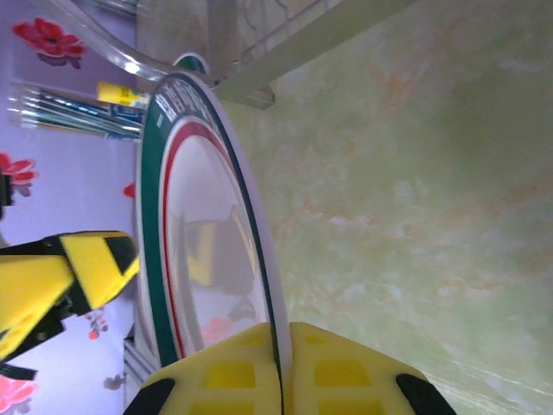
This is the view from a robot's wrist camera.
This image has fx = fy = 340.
Query: i need the depth for the surface at (276, 210)
In centimetres, please. Tell me briefly.
Result: 32.1 centimetres or so.
Query: What's the distance from my viewpoint to the surface at (223, 289) (centimetres)? Tell me briefly.
Result: I'd estimate 16.4 centimetres.
Query: Find the difference in distance from the camera, the surface at (152, 219) versus the surface at (527, 301). In centimetres, please. Tell me briefly.
Result: 3.5 centimetres.
Query: So how far away from us is the surface at (343, 51) in this picture (centimetres)? Tell me briefly.
Result: It's about 25.9 centimetres away.
Query: Taking the surface at (16, 327) as the reference, how far behind it is the surface at (417, 67) in depth (centimetres)? Tell me briefly.
Result: The surface at (417, 67) is 5.1 centimetres farther back.
Query: I want to know how far the surface at (417, 67) is from the surface at (152, 219). In centimetres, please. Tell me briefly.
Result: About 19.0 centimetres.
